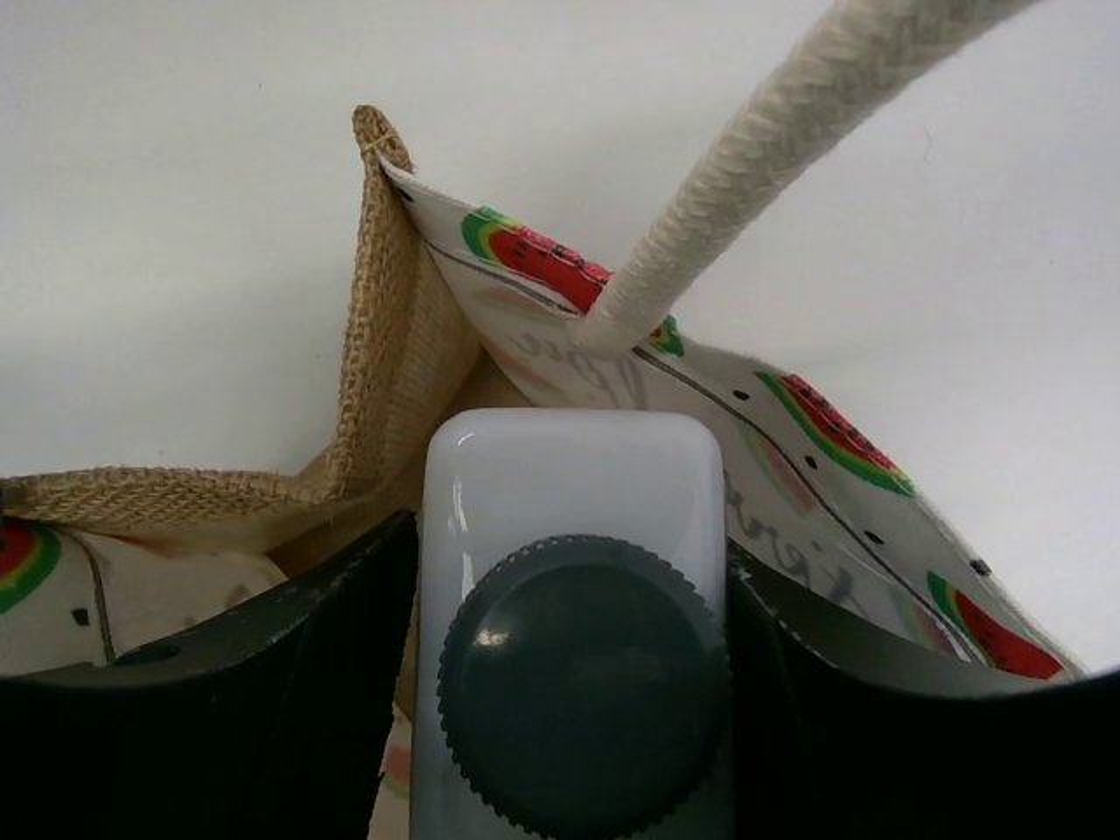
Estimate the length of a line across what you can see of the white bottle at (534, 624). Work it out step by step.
Actual size ≈ 4.3 cm
Endpoints: (420, 624), (721, 624)
Size in pixels = 721 - 420 = 301 px
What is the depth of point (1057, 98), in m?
0.306
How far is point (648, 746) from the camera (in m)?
0.082
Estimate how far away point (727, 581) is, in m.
0.104
